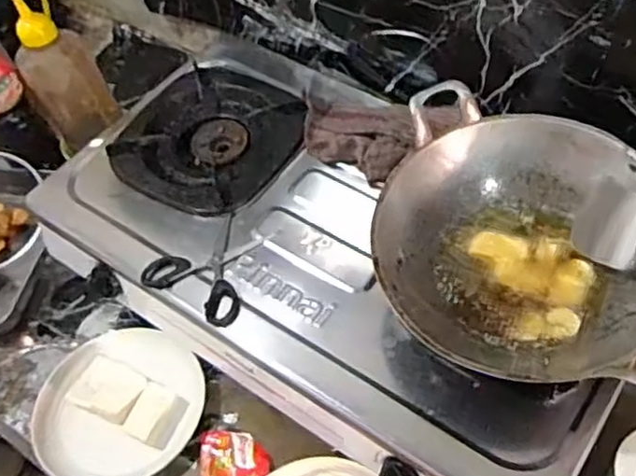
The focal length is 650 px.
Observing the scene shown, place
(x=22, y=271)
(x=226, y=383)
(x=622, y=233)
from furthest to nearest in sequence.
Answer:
(x=22, y=271), (x=226, y=383), (x=622, y=233)

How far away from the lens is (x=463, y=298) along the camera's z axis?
62.2 centimetres

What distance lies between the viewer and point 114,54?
1159mm

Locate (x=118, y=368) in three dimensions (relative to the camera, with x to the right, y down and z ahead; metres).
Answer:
(-0.227, 0.153, 0.777)

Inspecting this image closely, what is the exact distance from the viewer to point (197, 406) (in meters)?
0.743

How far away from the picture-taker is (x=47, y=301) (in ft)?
2.890

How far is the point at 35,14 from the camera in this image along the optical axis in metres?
0.824

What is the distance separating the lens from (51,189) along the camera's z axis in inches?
32.59

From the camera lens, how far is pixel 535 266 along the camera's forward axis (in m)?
0.627

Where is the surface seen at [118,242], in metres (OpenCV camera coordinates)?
(-0.226, 0.007, 0.785)

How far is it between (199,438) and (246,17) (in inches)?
22.78

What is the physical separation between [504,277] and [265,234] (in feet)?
0.893

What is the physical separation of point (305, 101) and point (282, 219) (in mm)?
173

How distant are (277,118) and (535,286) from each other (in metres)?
0.395

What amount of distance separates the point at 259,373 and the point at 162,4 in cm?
62.6

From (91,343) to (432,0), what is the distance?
561 mm

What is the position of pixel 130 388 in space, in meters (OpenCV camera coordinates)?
(-0.209, 0.173, 0.758)

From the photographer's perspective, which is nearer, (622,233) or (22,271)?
(622,233)

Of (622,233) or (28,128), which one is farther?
(28,128)

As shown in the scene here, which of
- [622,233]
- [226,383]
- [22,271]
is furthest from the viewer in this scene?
[22,271]

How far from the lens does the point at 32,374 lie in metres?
0.807

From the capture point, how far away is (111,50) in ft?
3.820
